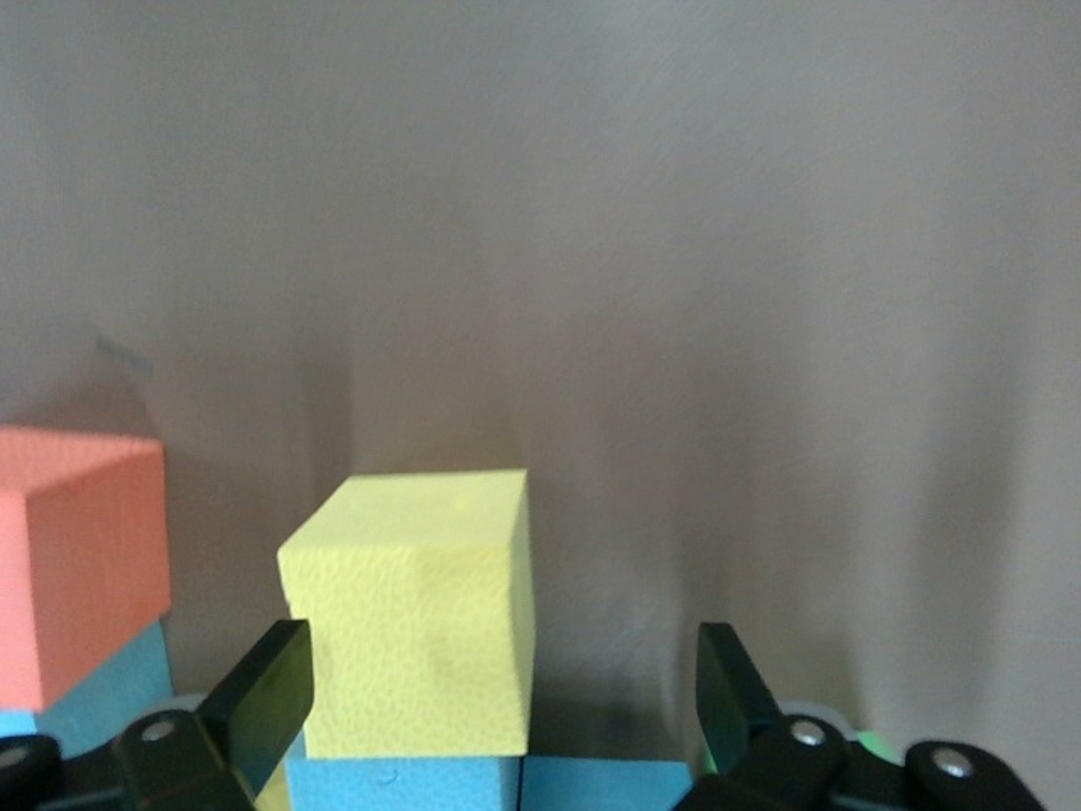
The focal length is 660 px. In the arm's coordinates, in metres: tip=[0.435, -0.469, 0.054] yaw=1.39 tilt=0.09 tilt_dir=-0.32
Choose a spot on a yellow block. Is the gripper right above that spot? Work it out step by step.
Yellow block: at (412, 609)
Spot straight below the gripper: (504, 660)
Gap right in the image ≈ -0.021 m
Gap up in the image ≈ 0.014 m
Image right, in the arm's axes = (cos(yaw), sin(yaw)) = (cos(1.39), sin(1.39)) = (0.180, 0.984)
Image up, in the arm's axes = (-sin(yaw), cos(yaw)) = (-0.984, 0.180)
Move = gap right × image right + gap up × image up = -0.021 × (0.180, 0.984) + 0.014 × (-0.984, 0.180) = (-0.018, -0.018) m
Target = tip + move = (0.435, -0.469) + (-0.018, -0.018) = (0.417, -0.487) m
Distance to move = √((-0.018)² + (-0.018)²) = 0.025 m
Lined up (within 0.02 m)? 0.025 ≥ 0.02, so no
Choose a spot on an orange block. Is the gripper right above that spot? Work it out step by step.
Orange block: at (75, 583)
Spot straight below the gripper: (504, 660)
Gap right in the image ≈ -0.123 m
Gap up in the image ≈ 0.012 m
Image right, in the arm's axes = (cos(yaw), sin(yaw)) = (cos(1.39), sin(1.39)) = (0.180, 0.984)
Image up, in the arm's axes = (-sin(yaw), cos(yaw)) = (-0.984, 0.180)
Move = gap right × image right + gap up × image up = -0.123 × (0.180, 0.984) + 0.012 × (-0.984, 0.180) = (-0.034, -0.119) m
Target = tip + move = (0.435, -0.469) + (-0.034, -0.119) = (0.401, -0.588) m
Distance to move = √((-0.034)² + (-0.119)²) = 0.124 m
Lined up (within 0.02 m)? 0.124 ≥ 0.02, so no
